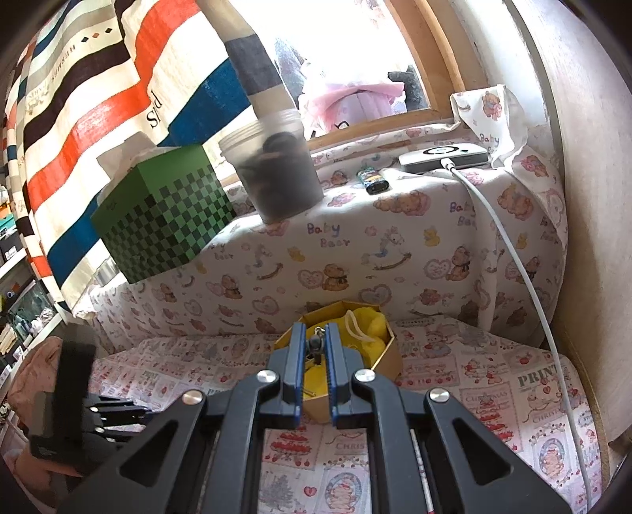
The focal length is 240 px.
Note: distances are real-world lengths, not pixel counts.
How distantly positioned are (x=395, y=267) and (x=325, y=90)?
0.300 m

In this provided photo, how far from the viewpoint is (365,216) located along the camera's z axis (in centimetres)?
20.4

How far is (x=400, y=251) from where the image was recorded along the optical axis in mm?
211

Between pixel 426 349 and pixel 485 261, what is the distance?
4.09 inches

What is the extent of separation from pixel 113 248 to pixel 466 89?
537mm

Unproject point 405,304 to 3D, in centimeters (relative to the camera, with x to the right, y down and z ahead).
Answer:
(10.0, 4.1, 25.4)

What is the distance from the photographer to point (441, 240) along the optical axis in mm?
201

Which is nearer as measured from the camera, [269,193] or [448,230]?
[448,230]

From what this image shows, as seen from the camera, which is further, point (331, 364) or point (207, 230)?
point (207, 230)

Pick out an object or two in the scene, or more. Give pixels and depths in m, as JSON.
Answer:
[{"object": "white charger", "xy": [442, 156], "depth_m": 0.195}, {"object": "plastic jar", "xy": [276, 174], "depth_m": 0.224}, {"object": "small dark charm", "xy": [315, 343], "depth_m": 0.116}, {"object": "tan octagonal box", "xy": [389, 362], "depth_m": 0.181}, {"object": "lighter", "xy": [371, 180], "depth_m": 0.218}, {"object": "green checkered box", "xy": [165, 222], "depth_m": 0.227}]

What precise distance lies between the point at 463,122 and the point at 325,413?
1.172 feet

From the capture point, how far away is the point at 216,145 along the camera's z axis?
291 mm

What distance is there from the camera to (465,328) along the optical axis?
8.58 inches

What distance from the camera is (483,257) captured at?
0.599 feet

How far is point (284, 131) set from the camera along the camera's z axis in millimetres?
202

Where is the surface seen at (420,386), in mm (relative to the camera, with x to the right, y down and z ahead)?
(94, 107, 183)

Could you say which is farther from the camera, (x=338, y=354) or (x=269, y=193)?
(x=269, y=193)

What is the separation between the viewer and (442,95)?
0.797 ft
